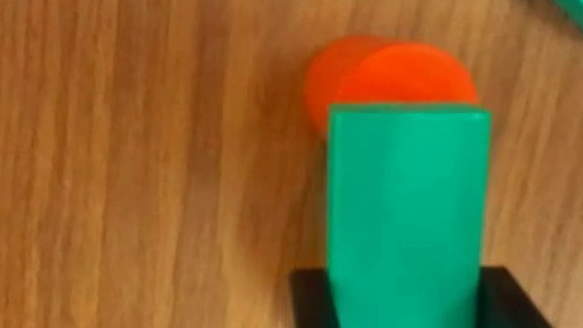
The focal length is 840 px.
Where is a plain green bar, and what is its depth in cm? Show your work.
Position in the image: (408, 150)
Edges: (327, 257), (479, 259)
Apparent size = sqrt((479 - 327)^2 + (259 - 257)^2) = 152 px
Actual size: about 2.9 cm
Depth = focal length * actual size / apparent size = 840 * 2.9 / 152 = 16.0 cm
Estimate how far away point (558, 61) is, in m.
0.240
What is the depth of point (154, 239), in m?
0.251
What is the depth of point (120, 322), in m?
0.257
